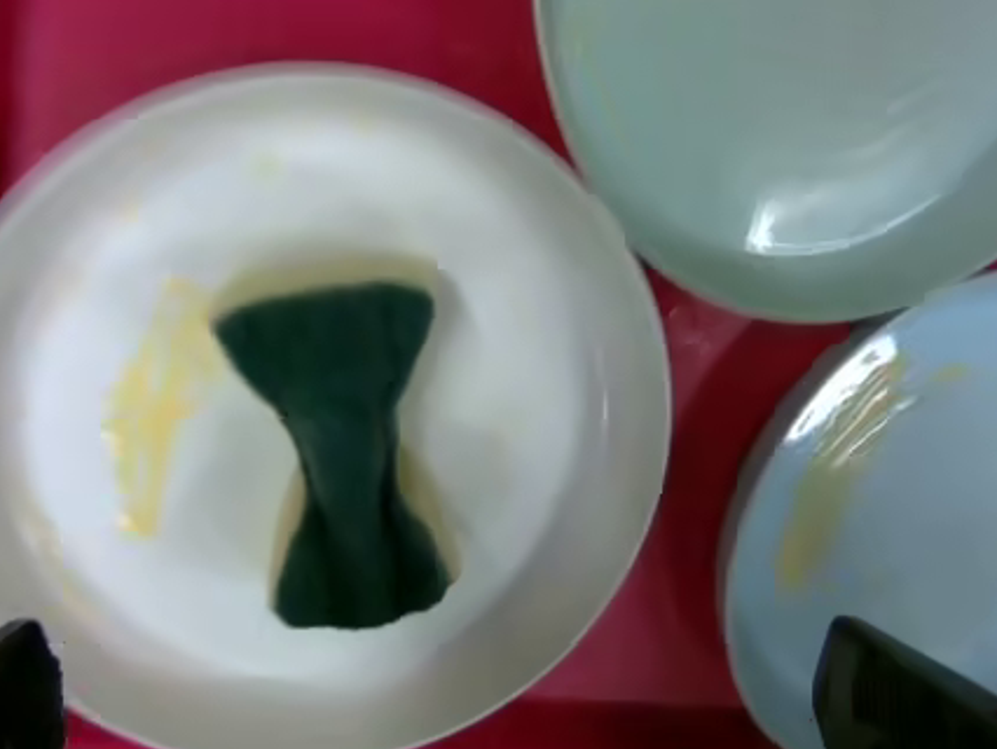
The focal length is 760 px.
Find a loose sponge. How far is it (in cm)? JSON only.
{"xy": [338, 448], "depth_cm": 18.2}
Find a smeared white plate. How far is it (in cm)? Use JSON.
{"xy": [66, 321], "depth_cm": 18.5}
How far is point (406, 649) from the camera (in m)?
0.23
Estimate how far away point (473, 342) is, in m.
0.21
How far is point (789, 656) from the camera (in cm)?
25.3
